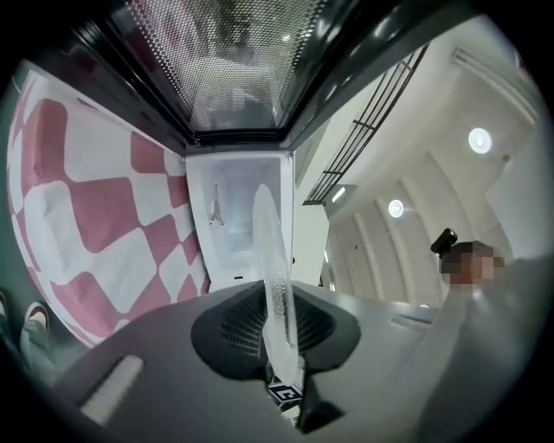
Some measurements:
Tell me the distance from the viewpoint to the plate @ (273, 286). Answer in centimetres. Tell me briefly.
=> Roughly 10.2 cm from the viewpoint.
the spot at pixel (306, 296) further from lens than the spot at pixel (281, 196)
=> no
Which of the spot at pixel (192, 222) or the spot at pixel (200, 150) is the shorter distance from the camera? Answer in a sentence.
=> The spot at pixel (200, 150) sits closer.
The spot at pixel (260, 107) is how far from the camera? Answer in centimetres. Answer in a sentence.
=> It's about 14.4 cm away.
